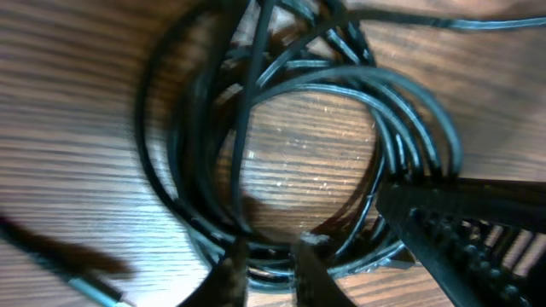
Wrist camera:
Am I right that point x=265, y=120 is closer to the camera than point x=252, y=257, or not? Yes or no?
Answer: yes
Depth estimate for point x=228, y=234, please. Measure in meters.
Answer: 0.116 metres
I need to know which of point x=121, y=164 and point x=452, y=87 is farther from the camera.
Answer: point x=452, y=87
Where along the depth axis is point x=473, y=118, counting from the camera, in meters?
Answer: 0.130 metres
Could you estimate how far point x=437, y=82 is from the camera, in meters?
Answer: 0.115 metres
